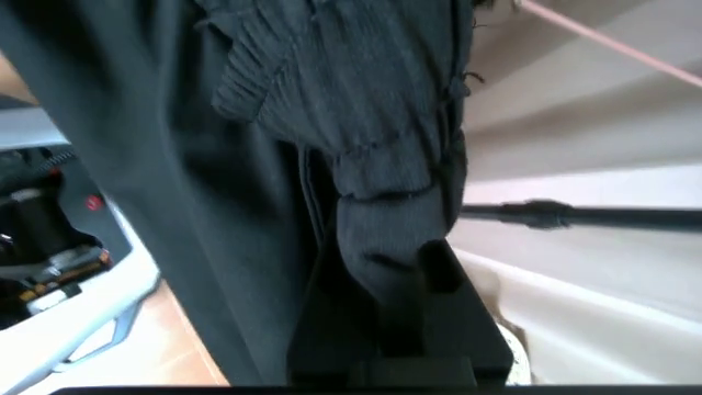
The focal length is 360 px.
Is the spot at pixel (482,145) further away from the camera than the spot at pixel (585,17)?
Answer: yes
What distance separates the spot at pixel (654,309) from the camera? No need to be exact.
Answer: 575 millimetres
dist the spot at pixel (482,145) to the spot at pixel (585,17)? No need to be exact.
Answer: 346 millimetres
